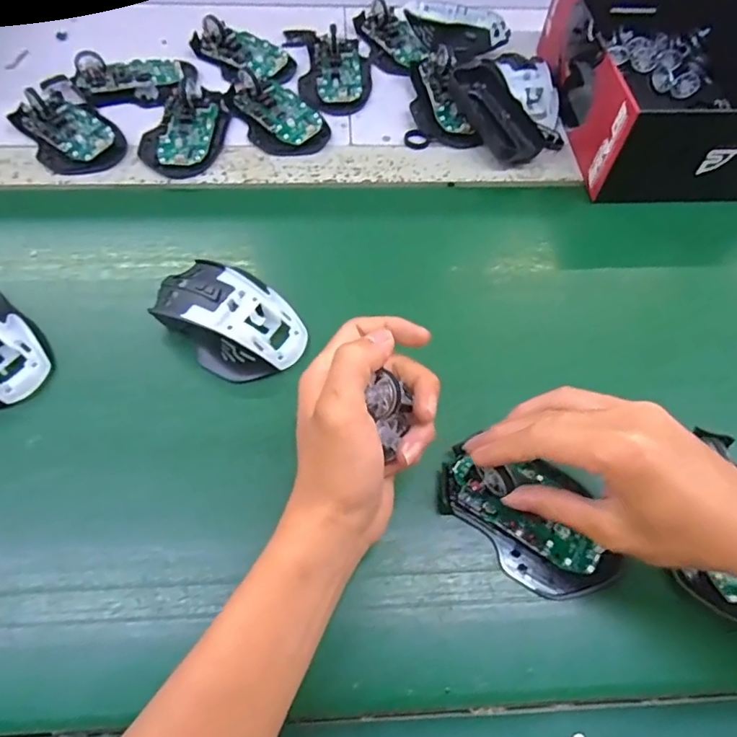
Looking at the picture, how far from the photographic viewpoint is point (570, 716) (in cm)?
28.7

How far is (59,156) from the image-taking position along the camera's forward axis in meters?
0.48

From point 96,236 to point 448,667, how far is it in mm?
410

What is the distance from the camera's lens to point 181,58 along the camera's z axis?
552mm

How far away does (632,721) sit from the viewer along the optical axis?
28.7 centimetres

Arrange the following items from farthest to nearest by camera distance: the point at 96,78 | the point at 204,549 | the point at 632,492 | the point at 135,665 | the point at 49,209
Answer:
the point at 96,78 → the point at 49,209 → the point at 204,549 → the point at 135,665 → the point at 632,492

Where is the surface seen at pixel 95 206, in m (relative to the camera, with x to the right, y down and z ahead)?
(-0.234, -0.139, 0.453)

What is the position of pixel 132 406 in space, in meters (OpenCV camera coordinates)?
(-0.163, 0.026, 0.364)

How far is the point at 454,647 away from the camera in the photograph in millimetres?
302

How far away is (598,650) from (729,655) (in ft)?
0.26

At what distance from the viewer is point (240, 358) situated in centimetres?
37.0

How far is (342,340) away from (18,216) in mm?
335

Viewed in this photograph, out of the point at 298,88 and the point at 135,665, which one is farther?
the point at 298,88

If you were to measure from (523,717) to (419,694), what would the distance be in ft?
0.19

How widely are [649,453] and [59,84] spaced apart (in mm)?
605

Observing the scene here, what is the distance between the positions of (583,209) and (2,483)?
0.50 m

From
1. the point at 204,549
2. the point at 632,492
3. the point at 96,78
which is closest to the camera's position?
the point at 632,492

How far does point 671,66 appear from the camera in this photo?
56.0cm

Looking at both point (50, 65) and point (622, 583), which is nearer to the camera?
point (622, 583)

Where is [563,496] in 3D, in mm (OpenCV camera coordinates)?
(105, 69, 285)

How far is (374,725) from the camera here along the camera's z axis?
0.28 meters

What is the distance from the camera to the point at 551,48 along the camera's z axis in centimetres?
55.7
